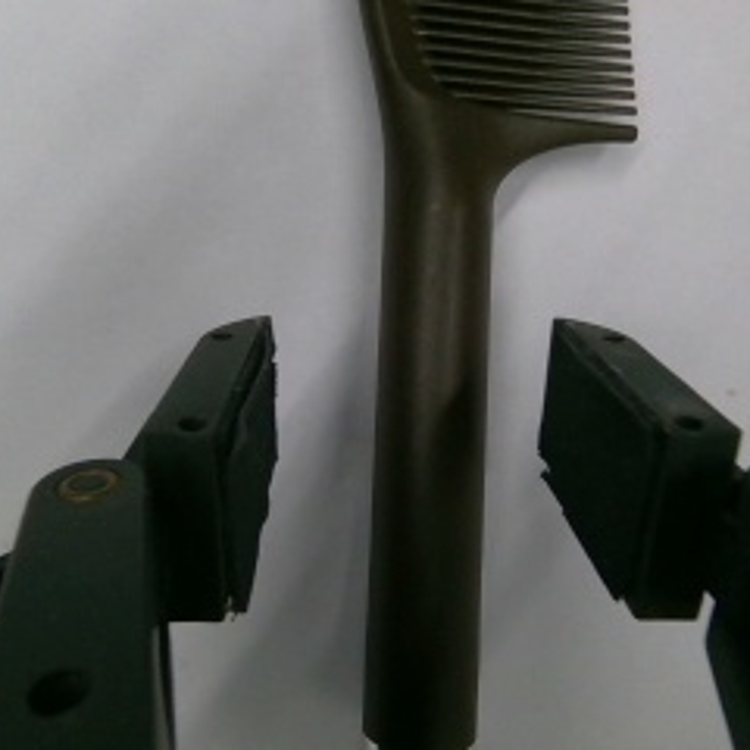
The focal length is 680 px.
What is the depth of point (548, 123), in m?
0.118
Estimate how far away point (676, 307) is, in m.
0.128
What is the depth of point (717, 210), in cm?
12.8
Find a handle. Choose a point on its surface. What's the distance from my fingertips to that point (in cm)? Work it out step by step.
Where the fingertips would meet: at (430, 413), depth ≈ 11.2 cm
Handle: at (420, 673), depth ≈ 10.7 cm
Ahead = object depth - fingertip depth = 10.7 - 11.2 = -0.5 cm
Right of the fingertips ≈ -0.2 cm
Down from the fingertips ≈ 4.1 cm
Straight-line distance = √(ahead² + right² + down²) = √((-0.5)² + (-0.2)² + 4.1²) = 4.1 cm
